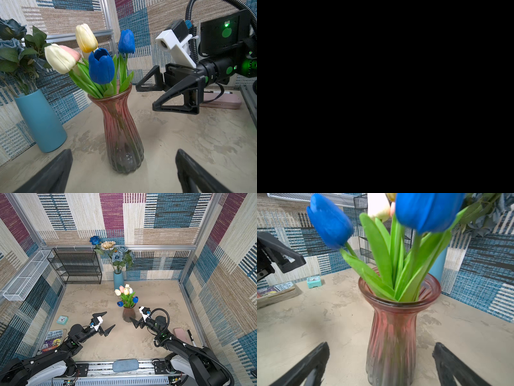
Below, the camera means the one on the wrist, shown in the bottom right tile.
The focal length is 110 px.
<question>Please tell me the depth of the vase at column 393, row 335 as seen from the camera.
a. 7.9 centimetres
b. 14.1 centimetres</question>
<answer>b</answer>
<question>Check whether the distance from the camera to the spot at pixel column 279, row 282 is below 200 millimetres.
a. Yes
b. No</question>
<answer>b</answer>
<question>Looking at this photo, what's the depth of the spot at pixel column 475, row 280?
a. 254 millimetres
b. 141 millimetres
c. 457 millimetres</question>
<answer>c</answer>
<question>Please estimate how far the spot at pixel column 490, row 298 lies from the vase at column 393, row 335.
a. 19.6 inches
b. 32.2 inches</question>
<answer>a</answer>
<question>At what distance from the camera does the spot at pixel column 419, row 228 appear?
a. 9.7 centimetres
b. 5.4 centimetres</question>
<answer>b</answer>
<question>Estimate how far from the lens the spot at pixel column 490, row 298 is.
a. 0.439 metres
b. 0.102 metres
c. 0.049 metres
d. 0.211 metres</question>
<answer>a</answer>
